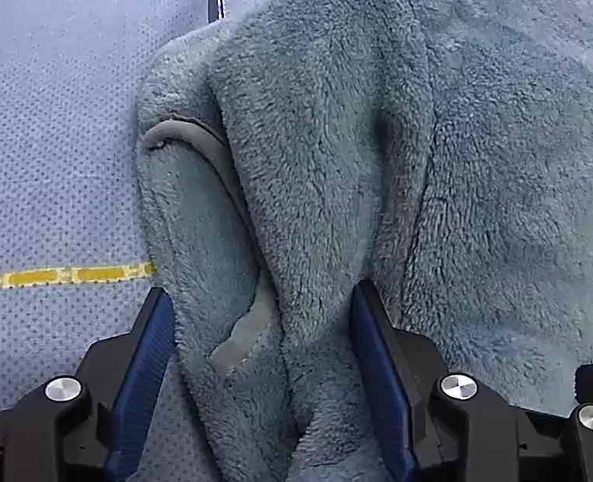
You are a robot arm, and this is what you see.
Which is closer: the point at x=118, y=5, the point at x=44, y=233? point at x=44, y=233
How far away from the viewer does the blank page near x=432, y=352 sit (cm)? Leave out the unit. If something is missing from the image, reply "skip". skip
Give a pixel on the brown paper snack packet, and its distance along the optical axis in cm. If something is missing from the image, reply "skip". skip
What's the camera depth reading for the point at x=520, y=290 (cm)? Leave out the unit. 11.1
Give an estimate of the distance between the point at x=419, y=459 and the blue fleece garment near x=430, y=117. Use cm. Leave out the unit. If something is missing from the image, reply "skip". 7.8
